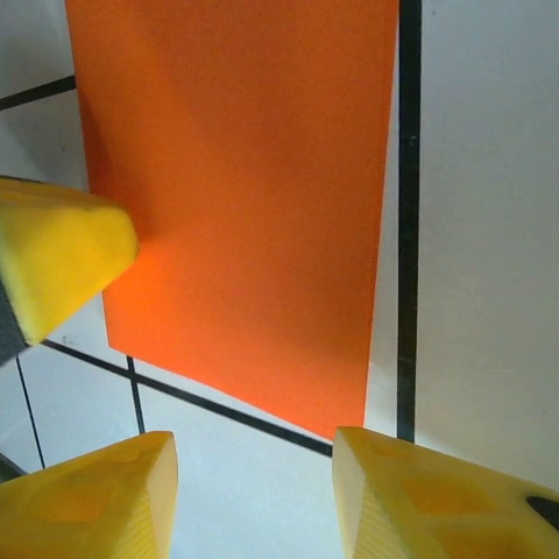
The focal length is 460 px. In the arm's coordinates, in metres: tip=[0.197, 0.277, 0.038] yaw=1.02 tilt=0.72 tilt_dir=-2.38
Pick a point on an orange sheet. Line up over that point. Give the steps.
Orange sheet: pixel (234, 113)
Going straight down, the gripper lands at: (324, 398)
Gap right in the image ≈ -0.024 m
Gap up in the image ≈ 0.067 m
Image right, in the arm's axes = (cos(yaw), sin(yaw)) = (cos(1.02), sin(1.02)) = (0.523, 0.852)
Image up, in the arm's axes = (-sin(yaw), cos(yaw)) = (-0.852, 0.523)
Move = gap right × image right + gap up × image up = -0.024 × (0.523, 0.852) + 0.067 × (-0.852, 0.523) = (-0.070, 0.015) m
New position = tip + move = (0.197, 0.277) + (-0.070, 0.015) = (0.127, 0.292) m
Distance to move = √((-0.070)² + 0.015²) = 0.072 m
Lined up already (within 0.02 m)? 0.072 ≥ 0.02, so no
